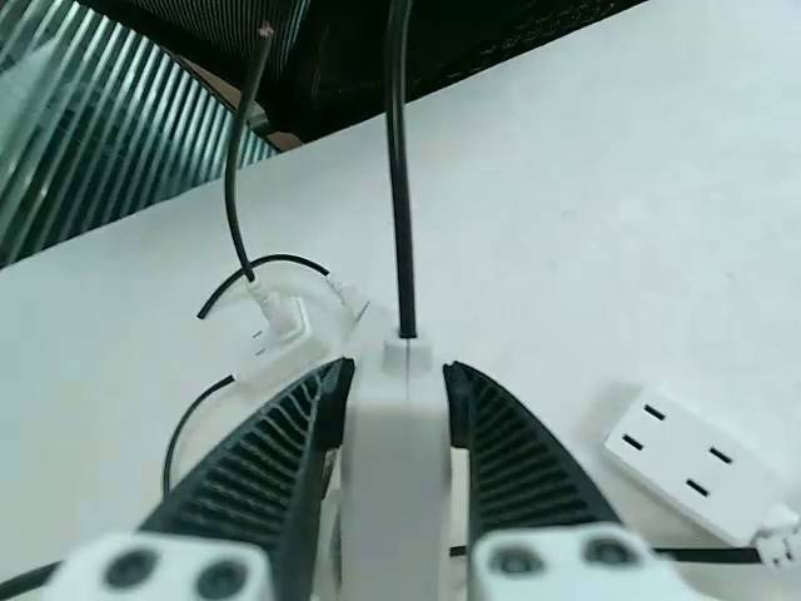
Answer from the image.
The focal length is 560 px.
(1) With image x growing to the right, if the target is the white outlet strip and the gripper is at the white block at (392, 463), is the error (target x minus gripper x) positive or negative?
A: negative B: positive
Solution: B
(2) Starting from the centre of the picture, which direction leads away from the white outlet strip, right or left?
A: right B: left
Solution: B
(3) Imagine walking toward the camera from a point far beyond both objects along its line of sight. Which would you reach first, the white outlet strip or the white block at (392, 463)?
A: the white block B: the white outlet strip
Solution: B
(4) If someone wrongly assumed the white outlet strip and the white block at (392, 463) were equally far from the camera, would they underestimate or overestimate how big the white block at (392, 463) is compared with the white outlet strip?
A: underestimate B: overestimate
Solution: B
